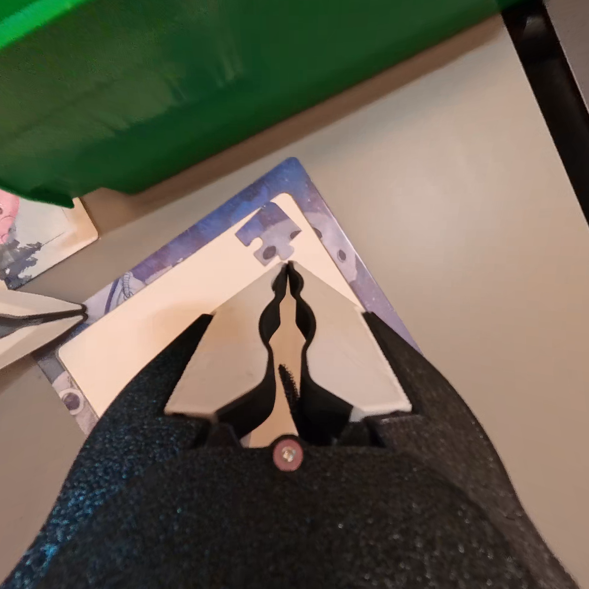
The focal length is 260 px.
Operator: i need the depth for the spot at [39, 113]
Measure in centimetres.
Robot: 7.8 cm.
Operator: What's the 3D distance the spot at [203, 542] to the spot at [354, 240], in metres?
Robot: 0.142 m.
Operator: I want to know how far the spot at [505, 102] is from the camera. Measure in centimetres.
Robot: 14.2 cm.
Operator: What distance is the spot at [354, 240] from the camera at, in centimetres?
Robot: 15.4 cm.
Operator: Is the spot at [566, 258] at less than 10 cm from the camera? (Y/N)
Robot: N.
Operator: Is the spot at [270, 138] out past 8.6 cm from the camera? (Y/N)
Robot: Y.
